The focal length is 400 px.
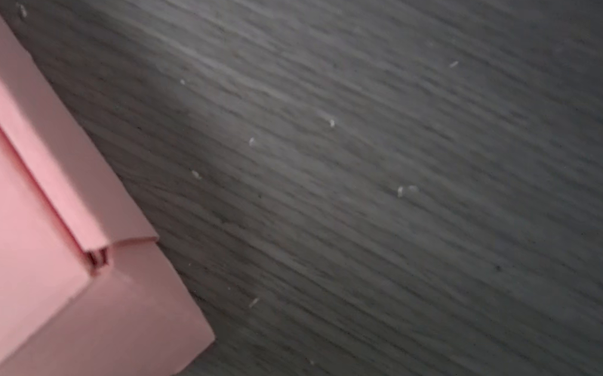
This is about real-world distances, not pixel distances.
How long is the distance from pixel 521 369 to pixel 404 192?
0.166 feet

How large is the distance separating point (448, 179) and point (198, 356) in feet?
0.259

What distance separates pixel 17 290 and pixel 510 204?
114 millimetres

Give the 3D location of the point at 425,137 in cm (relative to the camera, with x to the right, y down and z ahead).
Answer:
(3.0, -1.1, 11.4)

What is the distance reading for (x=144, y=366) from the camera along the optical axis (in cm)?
9.0

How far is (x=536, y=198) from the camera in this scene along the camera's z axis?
11.6 cm

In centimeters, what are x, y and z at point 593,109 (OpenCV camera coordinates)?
(6.6, -1.6, 11.8)

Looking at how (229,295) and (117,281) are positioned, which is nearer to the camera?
(117,281)

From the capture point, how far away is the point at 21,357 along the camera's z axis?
6.2cm

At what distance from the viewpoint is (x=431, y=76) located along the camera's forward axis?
0.115 m

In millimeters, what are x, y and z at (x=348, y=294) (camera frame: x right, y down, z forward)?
(11, 27, 110)

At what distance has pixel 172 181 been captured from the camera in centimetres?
10.7

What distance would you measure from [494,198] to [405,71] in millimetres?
37

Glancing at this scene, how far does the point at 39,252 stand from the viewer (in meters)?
0.062

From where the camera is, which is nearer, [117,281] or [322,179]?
[117,281]

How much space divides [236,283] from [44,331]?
2.10 inches

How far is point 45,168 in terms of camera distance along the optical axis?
0.066 meters

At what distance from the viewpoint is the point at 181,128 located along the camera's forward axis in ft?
0.355

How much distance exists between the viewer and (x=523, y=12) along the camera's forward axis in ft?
0.387

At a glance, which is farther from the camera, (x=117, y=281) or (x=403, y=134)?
(x=403, y=134)

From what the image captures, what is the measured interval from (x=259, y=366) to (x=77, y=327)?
55mm
